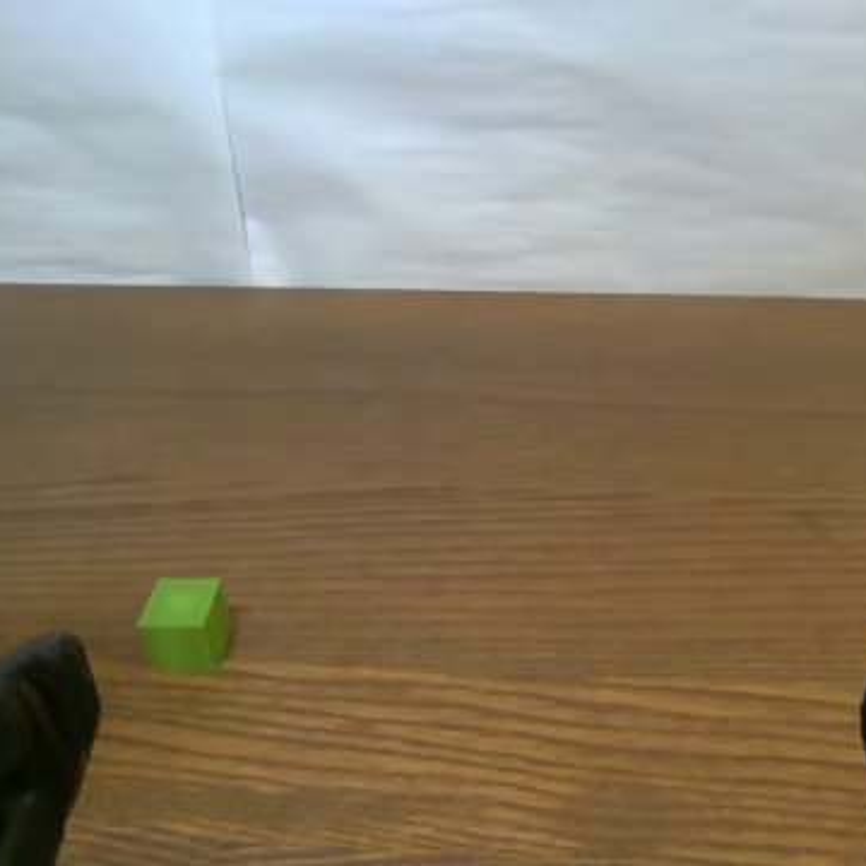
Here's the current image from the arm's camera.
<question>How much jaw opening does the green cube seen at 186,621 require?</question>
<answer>1.4in</answer>
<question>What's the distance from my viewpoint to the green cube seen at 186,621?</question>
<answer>12.1in</answer>
